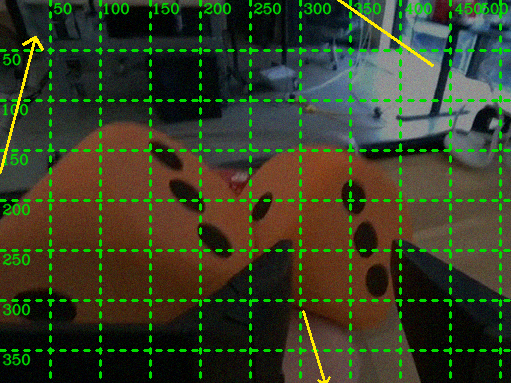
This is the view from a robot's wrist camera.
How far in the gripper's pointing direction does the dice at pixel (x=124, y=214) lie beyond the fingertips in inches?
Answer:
0.4 inches.
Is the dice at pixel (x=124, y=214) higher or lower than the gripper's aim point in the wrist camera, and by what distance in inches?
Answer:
Up by 0.4 inches.
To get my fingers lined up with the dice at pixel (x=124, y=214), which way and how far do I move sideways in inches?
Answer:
Left by 2.8 inches.
